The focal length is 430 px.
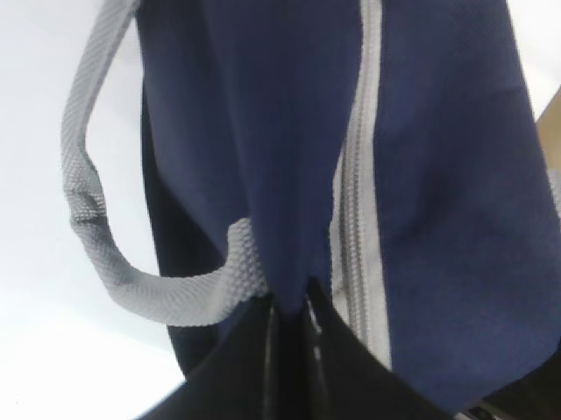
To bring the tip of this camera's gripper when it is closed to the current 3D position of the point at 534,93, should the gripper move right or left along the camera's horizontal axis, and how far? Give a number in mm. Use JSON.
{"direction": "right", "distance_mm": 217}

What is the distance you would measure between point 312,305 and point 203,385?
0.115ft

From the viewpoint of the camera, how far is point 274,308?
3.89 inches

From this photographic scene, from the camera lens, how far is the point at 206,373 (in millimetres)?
73

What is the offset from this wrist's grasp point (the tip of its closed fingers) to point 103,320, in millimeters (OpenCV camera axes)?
(-146, 70, 232)

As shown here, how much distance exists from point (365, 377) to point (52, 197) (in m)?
0.35

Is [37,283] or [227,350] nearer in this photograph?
[227,350]

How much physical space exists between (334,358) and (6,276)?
1.189 feet

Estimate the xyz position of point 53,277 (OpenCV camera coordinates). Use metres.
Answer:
(-0.185, 0.067, 0.354)

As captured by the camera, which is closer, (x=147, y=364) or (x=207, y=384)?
(x=207, y=384)

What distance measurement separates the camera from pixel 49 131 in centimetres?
36.1

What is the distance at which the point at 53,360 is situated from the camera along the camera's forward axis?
35.0 cm

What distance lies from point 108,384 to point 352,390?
342 millimetres

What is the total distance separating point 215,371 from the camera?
7.4 centimetres

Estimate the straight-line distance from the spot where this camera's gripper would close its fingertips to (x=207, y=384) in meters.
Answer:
0.05

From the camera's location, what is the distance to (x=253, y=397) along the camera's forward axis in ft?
0.21

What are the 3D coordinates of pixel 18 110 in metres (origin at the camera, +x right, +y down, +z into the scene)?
(-0.217, -0.071, 0.361)

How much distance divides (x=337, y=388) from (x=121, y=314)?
0.32m

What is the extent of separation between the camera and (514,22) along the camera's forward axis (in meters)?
0.38

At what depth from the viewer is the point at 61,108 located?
362mm

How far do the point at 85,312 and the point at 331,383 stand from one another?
1.099ft

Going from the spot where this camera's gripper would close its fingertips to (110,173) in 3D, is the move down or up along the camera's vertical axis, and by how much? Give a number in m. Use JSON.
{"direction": "up", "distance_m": 0.050}

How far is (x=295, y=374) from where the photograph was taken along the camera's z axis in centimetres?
10.0

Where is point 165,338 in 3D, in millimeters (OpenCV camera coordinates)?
(-94, 116, 352)

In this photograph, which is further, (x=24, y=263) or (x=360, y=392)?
(x=24, y=263)
